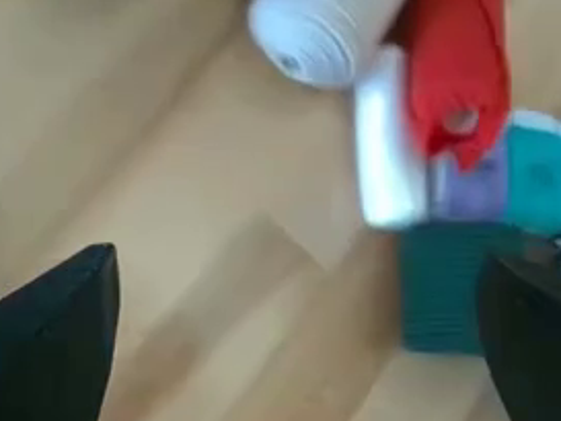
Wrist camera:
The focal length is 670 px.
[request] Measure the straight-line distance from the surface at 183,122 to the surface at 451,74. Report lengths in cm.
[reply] 11.1 cm
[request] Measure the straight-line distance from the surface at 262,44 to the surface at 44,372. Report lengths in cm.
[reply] 22.4 cm
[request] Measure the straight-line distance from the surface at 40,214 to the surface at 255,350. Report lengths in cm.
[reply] 10.4 cm
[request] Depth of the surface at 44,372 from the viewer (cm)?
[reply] 7.4 cm
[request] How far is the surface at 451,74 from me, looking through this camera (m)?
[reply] 0.260 m
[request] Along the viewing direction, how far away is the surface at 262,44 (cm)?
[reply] 27.8 cm
